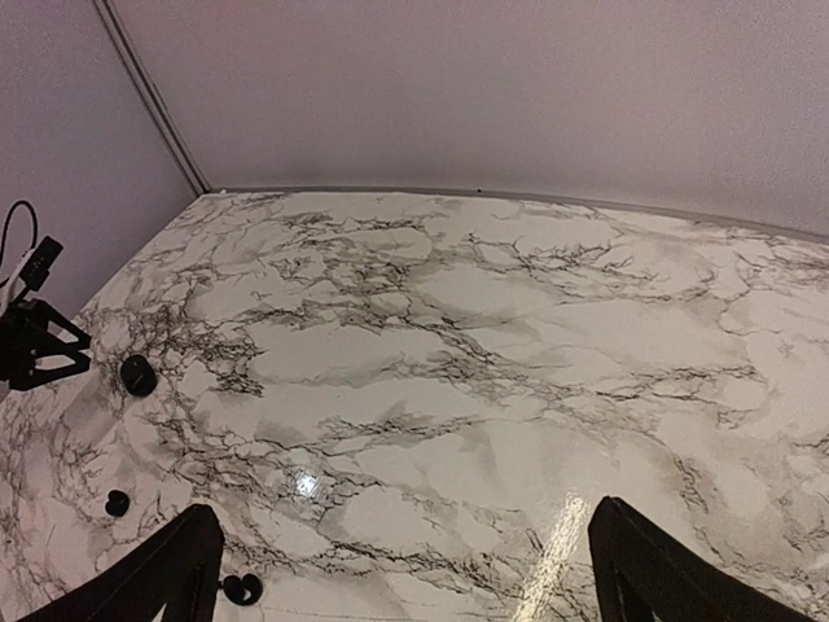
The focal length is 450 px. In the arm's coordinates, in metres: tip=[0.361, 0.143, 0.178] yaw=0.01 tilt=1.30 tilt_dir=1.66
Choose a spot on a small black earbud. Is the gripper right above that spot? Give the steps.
Small black earbud: pixel (242, 592)
Going straight down, the gripper lands at: (492, 620)
Gap right in the image ≈ -0.165 m
Gap up in the image ≈ 0.021 m
Image right, in the arm's axes = (cos(yaw), sin(yaw)) = (cos(0.01), sin(0.01)) = (1.000, 0.010)
Image up, in the arm's axes = (-sin(yaw), cos(yaw)) = (-0.010, 1.000)
Move = gap right × image right + gap up × image up = -0.165 × (1.000, 0.010) + 0.021 × (-0.010, 1.000) = (-0.165, 0.019) m
New position = tip + move = (0.361, 0.143) + (-0.165, 0.019) = (0.196, 0.162) m
Length of the move = √((-0.165)² + 0.019²) = 0.166 m
Lined up (within 0.02 m)? 0.166 ≥ 0.02, so no
